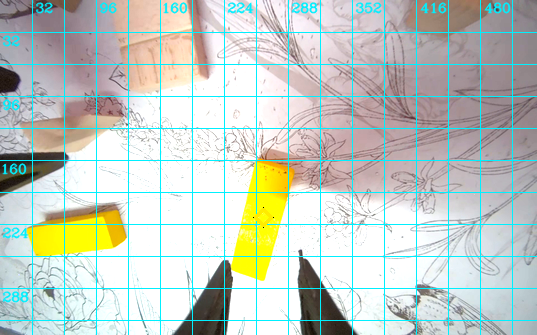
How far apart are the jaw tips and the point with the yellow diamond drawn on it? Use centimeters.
Estimated at 5.2 centimeters.
